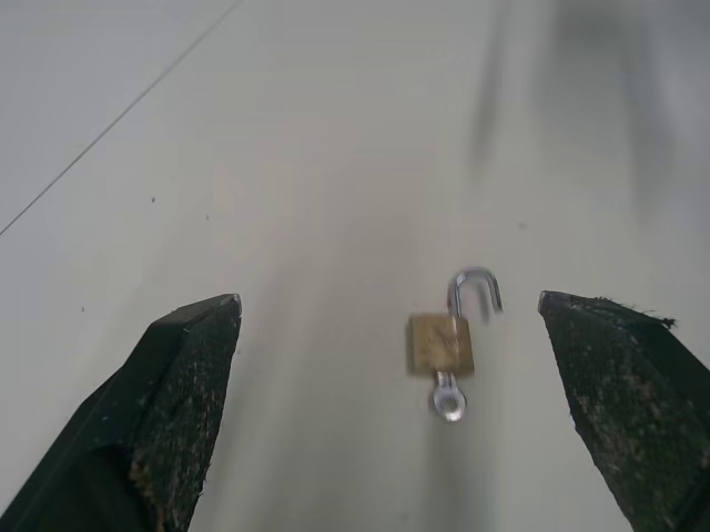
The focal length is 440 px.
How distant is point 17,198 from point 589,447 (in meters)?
0.273

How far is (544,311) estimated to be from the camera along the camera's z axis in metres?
0.101

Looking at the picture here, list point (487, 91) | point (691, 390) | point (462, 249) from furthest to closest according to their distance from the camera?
point (487, 91), point (462, 249), point (691, 390)

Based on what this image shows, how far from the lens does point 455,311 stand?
177 millimetres

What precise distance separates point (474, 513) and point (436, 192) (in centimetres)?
13.9

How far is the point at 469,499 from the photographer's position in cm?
13.9

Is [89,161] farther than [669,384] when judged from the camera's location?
Yes

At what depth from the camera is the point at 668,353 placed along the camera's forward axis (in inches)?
2.63

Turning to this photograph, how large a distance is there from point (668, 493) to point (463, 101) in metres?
0.228

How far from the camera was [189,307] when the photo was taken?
9.0cm

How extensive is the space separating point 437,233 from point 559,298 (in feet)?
0.360

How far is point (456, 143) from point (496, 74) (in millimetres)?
67

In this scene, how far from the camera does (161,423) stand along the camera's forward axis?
6.3cm

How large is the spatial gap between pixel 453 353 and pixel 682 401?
0.104 m

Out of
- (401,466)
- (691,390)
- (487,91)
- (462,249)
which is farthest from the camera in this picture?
(487,91)

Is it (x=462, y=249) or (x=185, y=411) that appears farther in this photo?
(x=462, y=249)

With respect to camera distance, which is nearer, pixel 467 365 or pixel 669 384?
pixel 669 384

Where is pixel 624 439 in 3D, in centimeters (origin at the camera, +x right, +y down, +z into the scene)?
(4.5, 2.8, 7.2)

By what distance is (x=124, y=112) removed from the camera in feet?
0.857

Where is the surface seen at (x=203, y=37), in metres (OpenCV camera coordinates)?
(-0.106, -0.163, 0.303)

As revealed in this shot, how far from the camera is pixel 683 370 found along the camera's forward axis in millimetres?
64

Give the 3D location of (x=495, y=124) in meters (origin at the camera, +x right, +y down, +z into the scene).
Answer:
(0.078, -0.080, 0.242)

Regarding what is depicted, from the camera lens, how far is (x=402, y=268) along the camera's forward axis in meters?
0.191
